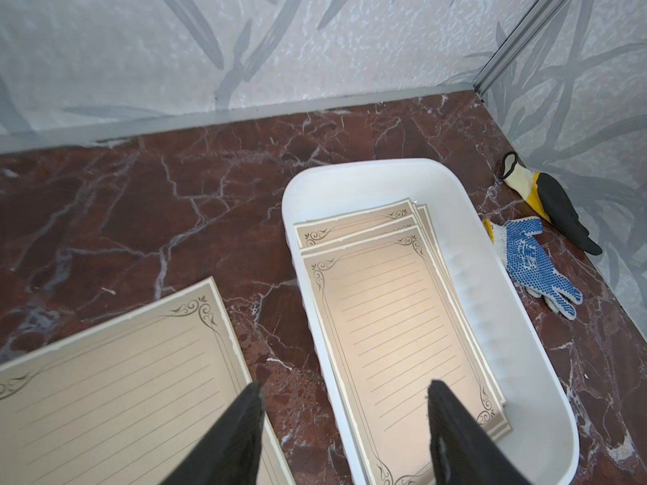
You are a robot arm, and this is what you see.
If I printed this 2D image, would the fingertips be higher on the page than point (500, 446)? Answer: Yes.
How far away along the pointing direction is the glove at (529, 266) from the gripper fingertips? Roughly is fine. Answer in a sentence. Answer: Ignoring sideways offset, the glove at (529, 266) is ahead of the fingertips along the approach axis by 31 centimetres.
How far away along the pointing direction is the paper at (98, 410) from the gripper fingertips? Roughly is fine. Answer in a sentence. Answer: Ignoring sideways offset, the paper at (98, 410) is ahead of the fingertips along the approach axis by 7 centimetres.
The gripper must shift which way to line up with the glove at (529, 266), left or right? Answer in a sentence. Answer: To reach the glove at (529, 266), the hand has to go right.
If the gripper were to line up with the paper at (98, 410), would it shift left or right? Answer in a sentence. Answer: With respect to the fingers, the paper at (98, 410) is located on the left.
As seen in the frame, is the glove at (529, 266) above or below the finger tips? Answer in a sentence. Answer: In the frame, the glove at (529, 266) is above the finger tips.
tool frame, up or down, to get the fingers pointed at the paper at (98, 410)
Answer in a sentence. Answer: In gripper coordinates, the vertical direction toward the paper at (98, 410) is down.
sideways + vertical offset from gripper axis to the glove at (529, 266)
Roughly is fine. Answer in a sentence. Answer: Aligning the claw with the glove at (529, 266) in the gripper's own frame takes 30 centimetres right and 14 centimetres down.
